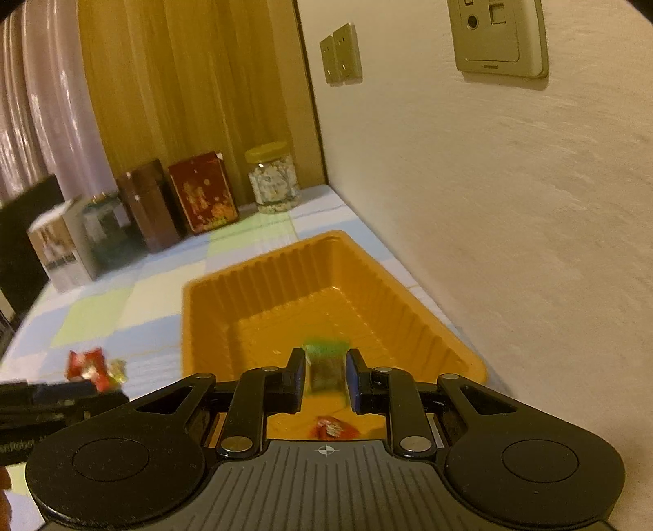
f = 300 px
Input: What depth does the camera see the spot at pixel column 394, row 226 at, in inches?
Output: 16.3 inches
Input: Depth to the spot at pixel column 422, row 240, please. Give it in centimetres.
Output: 34.4 centimetres
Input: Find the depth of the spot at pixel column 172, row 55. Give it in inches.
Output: 18.4 inches
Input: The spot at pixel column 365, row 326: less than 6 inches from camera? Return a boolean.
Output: false
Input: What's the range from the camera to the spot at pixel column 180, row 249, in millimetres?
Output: 595 millimetres
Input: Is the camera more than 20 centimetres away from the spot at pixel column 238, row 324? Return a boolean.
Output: true
